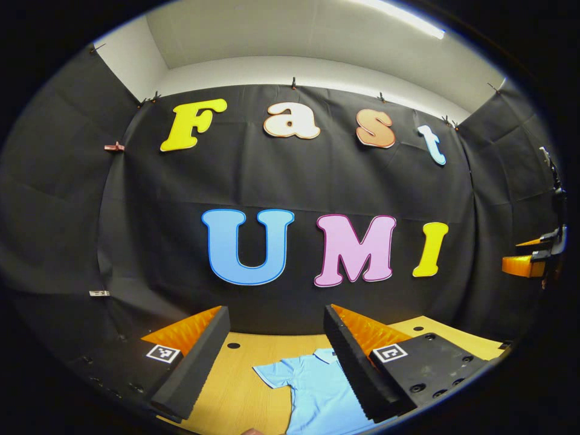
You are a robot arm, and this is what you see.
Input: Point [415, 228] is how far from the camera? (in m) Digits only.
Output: 0.741
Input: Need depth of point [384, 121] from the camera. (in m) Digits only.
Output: 0.797
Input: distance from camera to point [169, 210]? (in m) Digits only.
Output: 0.635
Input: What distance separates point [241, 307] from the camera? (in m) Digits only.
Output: 0.659
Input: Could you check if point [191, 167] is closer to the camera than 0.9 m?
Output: yes
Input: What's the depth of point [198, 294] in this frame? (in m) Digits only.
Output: 0.641
